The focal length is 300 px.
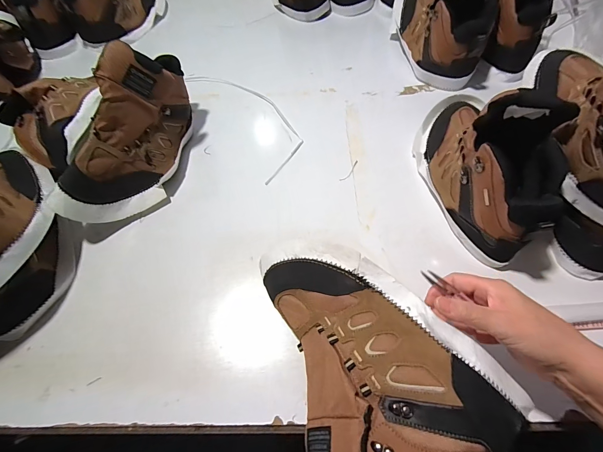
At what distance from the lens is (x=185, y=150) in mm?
541

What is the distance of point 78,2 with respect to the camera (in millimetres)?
657

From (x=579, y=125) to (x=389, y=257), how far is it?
25.4 cm

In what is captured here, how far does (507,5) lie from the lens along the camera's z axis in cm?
53.7

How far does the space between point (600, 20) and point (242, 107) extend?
69.7cm

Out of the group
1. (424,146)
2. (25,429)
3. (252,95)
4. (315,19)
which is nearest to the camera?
(25,429)

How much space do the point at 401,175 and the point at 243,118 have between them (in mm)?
320

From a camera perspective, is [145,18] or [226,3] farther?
[226,3]

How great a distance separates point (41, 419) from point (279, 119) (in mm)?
548

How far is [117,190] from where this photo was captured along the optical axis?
1.521 ft

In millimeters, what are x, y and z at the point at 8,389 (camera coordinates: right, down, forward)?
(-343, 192, 351)

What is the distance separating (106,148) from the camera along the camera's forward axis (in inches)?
16.76

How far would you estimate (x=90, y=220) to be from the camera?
0.437m

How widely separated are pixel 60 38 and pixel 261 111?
57.1 cm

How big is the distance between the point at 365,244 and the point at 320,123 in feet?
0.869

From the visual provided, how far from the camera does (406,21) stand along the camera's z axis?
66.1 cm

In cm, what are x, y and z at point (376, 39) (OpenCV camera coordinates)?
(18.0, -44.9, 72.2)

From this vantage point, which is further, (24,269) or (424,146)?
(424,146)

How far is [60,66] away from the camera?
731mm

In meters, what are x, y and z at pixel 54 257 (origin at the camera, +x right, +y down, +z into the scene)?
(-0.345, 0.044, 0.419)

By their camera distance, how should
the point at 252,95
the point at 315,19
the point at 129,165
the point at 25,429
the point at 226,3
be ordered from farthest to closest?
the point at 226,3 > the point at 315,19 > the point at 252,95 > the point at 129,165 > the point at 25,429

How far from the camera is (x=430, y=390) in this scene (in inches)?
10.01

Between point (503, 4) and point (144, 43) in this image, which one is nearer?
point (503, 4)
